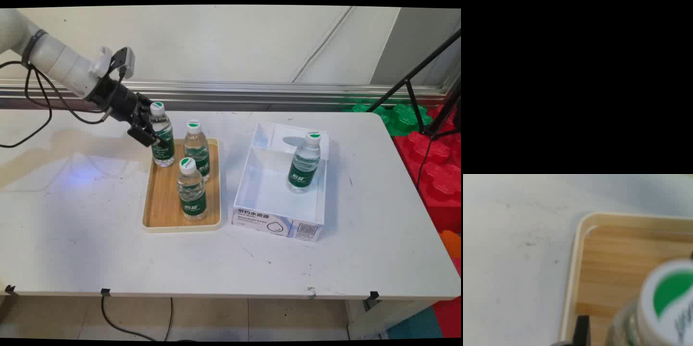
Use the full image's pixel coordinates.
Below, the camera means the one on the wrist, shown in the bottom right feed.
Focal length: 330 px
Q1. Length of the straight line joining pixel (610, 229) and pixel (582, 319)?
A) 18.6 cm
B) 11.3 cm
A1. A

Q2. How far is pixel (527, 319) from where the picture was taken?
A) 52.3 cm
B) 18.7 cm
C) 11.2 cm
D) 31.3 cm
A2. D

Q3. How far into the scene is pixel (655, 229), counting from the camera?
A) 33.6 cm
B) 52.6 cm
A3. A

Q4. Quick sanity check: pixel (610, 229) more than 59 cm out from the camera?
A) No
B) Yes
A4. A

